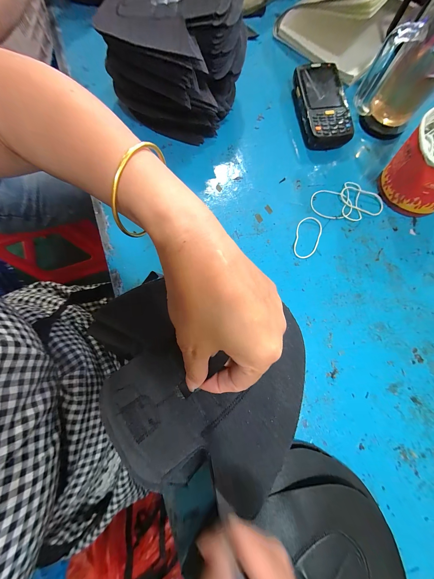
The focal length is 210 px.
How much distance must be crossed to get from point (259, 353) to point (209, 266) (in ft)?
0.191

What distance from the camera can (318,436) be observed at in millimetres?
243

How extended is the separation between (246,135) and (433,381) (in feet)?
1.435

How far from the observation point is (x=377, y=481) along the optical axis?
0.232 meters

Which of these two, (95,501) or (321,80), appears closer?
(95,501)

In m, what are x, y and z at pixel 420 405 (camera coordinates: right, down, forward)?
(0.246, 0.140, 0.252)

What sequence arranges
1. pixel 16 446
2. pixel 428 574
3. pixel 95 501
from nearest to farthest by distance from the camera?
1. pixel 16 446
2. pixel 428 574
3. pixel 95 501

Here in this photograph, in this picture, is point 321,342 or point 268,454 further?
point 321,342

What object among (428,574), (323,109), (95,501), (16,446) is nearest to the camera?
(16,446)

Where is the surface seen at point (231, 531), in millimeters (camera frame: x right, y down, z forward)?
(8, 128, 110)

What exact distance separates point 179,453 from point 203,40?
1.443 feet

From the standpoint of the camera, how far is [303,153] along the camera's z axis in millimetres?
339

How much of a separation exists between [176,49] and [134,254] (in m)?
0.239

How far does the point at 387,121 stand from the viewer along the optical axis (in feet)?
1.112

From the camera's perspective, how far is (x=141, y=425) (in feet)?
0.549

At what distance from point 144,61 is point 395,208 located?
0.391 metres

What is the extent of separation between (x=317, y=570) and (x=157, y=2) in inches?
25.26

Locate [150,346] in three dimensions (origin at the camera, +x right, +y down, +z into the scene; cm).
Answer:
(-5.9, 5.1, 18.6)

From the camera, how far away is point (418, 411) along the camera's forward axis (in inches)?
9.86

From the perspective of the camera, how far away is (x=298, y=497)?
20.9 cm

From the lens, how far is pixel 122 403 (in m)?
0.173

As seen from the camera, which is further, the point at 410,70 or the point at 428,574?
the point at 410,70

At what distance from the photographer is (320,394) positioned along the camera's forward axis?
0.254 meters
